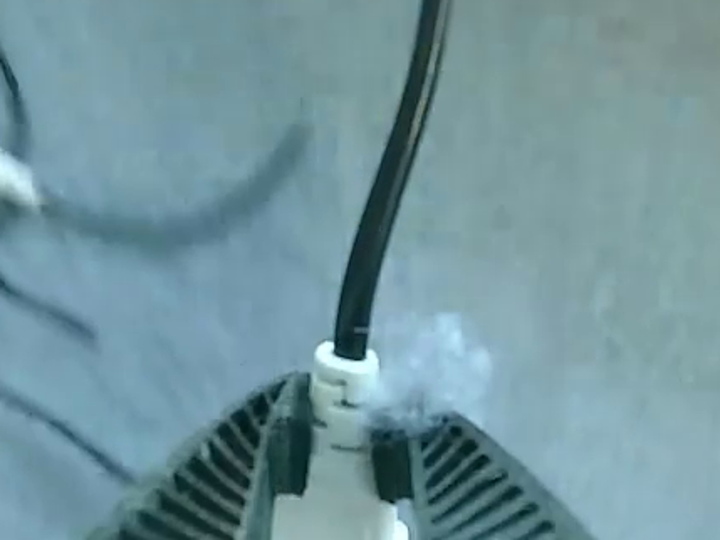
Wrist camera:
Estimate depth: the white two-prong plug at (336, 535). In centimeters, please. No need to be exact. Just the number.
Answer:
13
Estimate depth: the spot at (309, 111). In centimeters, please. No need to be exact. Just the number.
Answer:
31
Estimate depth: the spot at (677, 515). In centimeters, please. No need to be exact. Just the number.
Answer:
25
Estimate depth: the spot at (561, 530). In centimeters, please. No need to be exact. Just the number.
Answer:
9
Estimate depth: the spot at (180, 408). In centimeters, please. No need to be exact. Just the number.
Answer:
27
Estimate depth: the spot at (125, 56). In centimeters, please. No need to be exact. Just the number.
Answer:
32
